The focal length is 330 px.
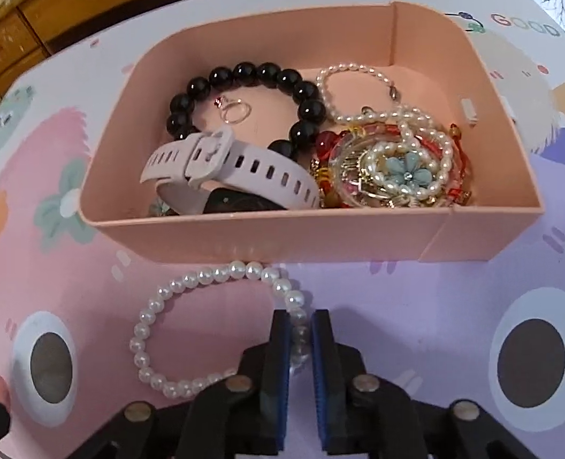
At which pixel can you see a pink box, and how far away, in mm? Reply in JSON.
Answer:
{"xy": [298, 235], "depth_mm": 112}

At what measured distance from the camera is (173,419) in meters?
0.07

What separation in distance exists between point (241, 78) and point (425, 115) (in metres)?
0.11

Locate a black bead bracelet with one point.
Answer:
[245,71]

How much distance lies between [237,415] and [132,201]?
116 millimetres

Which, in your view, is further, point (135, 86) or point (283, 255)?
point (135, 86)

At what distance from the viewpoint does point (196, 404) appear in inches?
2.72

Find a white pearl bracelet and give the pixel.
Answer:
(154, 305)

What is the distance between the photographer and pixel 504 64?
174 mm

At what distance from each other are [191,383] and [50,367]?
95mm

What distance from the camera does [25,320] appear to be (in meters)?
0.15

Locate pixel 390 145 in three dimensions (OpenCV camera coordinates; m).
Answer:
(0.049, -0.038, 0.141)

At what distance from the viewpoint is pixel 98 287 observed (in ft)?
0.51

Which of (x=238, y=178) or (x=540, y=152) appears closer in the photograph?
(x=238, y=178)

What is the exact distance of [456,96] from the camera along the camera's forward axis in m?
0.14

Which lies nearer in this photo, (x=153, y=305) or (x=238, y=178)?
(x=238, y=178)

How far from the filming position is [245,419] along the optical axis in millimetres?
70

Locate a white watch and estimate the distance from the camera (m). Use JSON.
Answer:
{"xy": [245, 170], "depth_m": 0.099}

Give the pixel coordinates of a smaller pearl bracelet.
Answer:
[352,71]

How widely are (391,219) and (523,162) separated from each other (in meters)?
0.06

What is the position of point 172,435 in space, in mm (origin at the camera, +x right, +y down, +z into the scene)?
(-27, 50, 65)

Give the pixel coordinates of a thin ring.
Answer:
[234, 113]

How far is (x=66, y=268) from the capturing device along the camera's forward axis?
16.4 cm
